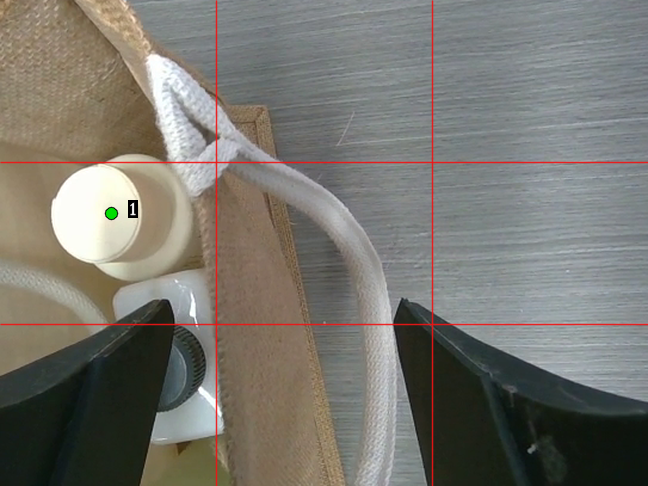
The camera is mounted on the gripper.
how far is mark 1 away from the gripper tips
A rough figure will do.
About 11 centimeters straight-line.
